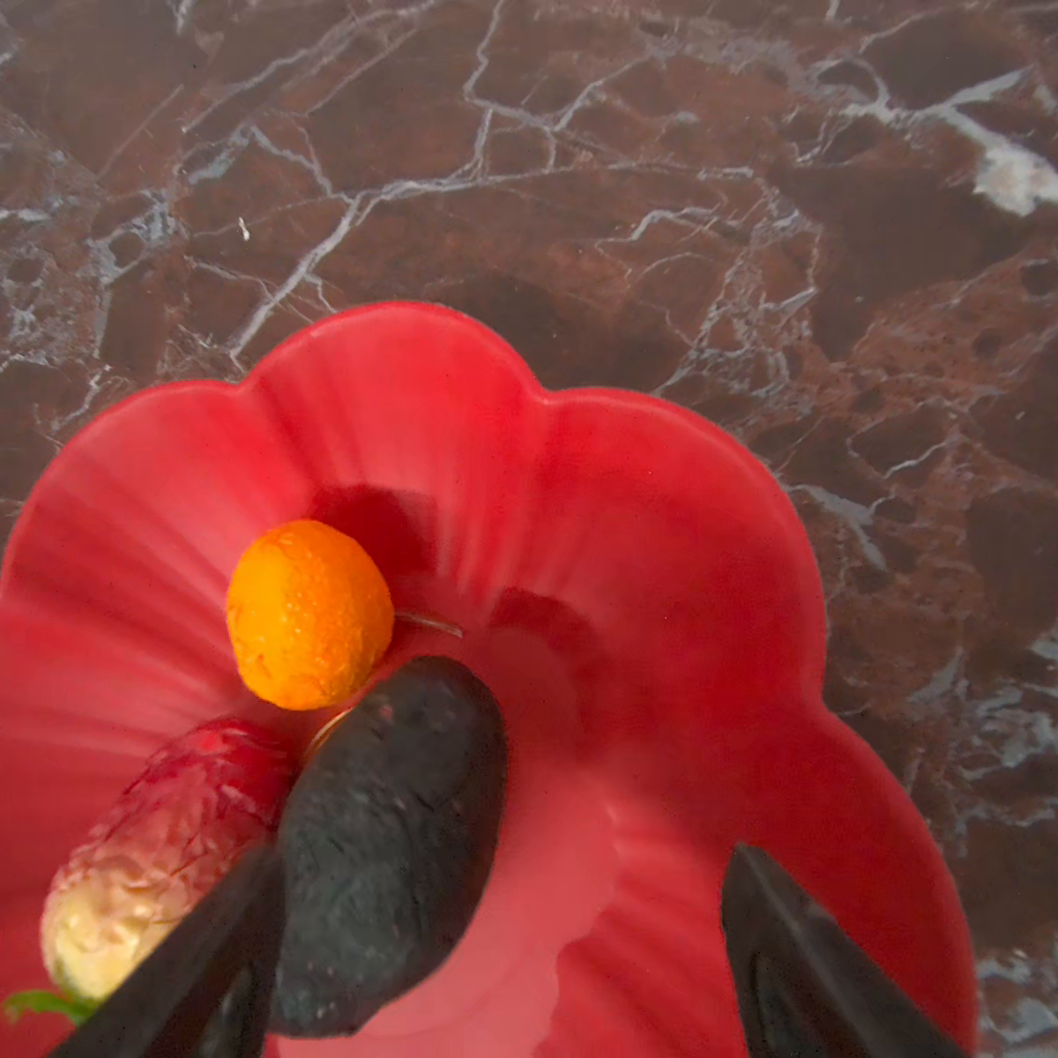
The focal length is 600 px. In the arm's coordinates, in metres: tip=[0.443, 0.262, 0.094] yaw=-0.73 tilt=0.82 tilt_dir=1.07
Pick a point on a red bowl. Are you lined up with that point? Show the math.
Red bowl: pixel (575, 519)
Where the gripper would land if it went straight down: (555, 818)
Offset right in the picture: about 0.011 m
Offset up in the picture: about 0.072 m
Picture right, in the arm's axes = (cos(yaw), sin(yaw)) = (cos(-0.73), sin(-0.73)) = (0.745, -0.667)
Picture up, in the arm's axes = (-sin(yaw), cos(yaw)) = (0.667, 0.745)
Move = offset right * picture right + offset up * picture up = 0.011 * (0.745, -0.667) + 0.072 * (0.667, 0.745) = (0.056, 0.046) m
New position = tip + move = (0.443, 0.262) + (0.056, 0.046) = (0.499, 0.308) m
Length of the move = sqrt(0.056^2 + 0.046^2) = 0.072 m
Lined up (within 0.02 m)? 0.072 >= 0.02, so no
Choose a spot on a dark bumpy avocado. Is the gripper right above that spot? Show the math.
Dark bumpy avocado: pixel (392, 809)
Where the gripper would land if it went straight down: (555, 818)
Offset right in the picture: about -0.027 m
Offset up in the picture: about 0.006 m
Picture right, in the arm's axes = (cos(yaw), sin(yaw)) = (cos(-0.73), sin(-0.73)) = (0.745, -0.667)
Picture up, in the arm's axes = (-sin(yaw), cos(yaw)) = (0.667, 0.745)
Move = offset right * picture right + offset up * picture up = -0.027 * (0.745, -0.667) + 0.006 * (0.667, 0.745) = (-0.016, 0.022) m
New position = tip + move = (0.443, 0.262) + (-0.016, 0.022) = (0.427, 0.284) m
Length of the move = sqrt((-0.016)^2 + 0.022^2) = 0.027 m
Lined up (within 0.02 m)? 0.027 >= 0.02, so no
